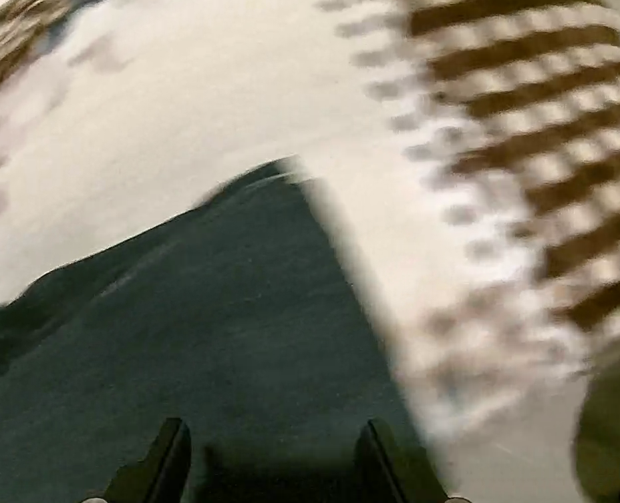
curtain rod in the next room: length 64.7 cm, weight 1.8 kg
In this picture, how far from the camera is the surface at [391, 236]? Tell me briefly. The depth is 22.6 centimetres.
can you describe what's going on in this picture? it's a blurry close-up looking at some fabric, with a large dark piece lying over a cream-coloured surface. a brown and cream patterned area fills the upper right, and two dark gripper fingers poke in at the bottom.
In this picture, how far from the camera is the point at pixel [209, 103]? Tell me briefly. It's about 25.4 centimetres away.
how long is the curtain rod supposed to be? 64.7 cm
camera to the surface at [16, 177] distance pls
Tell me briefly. 26.1 centimetres from the camera.
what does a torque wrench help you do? tighten bolts to a set torque
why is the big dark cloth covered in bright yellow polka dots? it isn't, the dark cloth looks plain with no polka dots.
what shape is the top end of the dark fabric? it comes to a pointed corner, a bit like a triangle.
